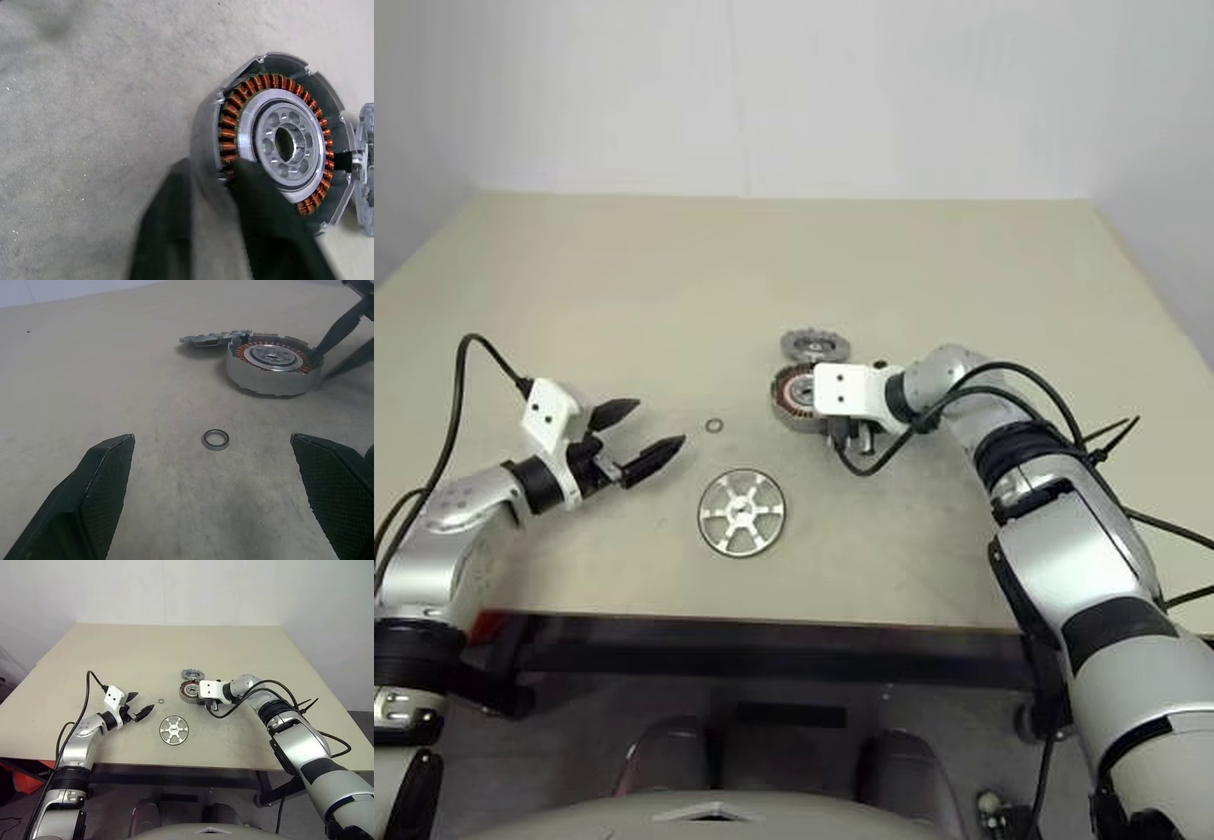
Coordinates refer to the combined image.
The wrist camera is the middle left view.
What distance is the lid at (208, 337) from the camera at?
22.9 centimetres.
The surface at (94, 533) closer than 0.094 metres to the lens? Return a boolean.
True
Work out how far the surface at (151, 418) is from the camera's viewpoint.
16.6 centimetres.
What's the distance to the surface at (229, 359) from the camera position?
19.6 centimetres.
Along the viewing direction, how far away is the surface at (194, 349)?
24.6 centimetres.
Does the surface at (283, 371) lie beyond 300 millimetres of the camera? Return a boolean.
False
